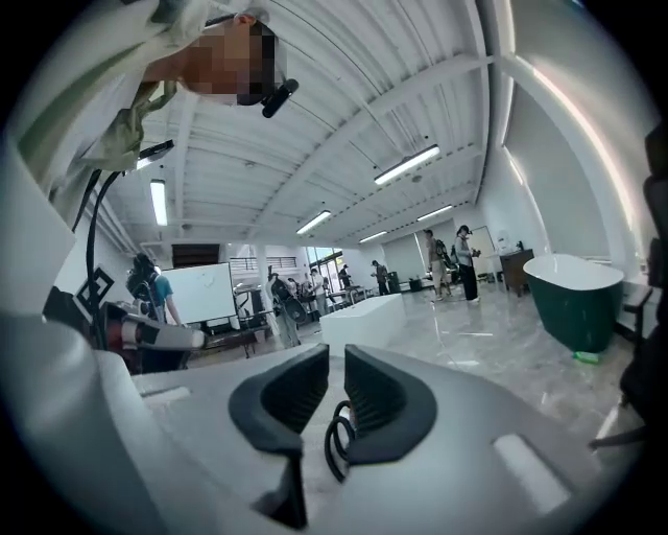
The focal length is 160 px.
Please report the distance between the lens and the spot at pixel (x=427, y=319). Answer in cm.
257.1cm
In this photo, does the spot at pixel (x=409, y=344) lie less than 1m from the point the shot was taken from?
No
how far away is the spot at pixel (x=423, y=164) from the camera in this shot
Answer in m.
2.634m
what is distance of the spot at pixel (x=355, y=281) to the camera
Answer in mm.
4818mm
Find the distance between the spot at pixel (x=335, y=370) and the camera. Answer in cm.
163.0cm
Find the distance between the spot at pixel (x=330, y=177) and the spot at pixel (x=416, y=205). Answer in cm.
317.0cm
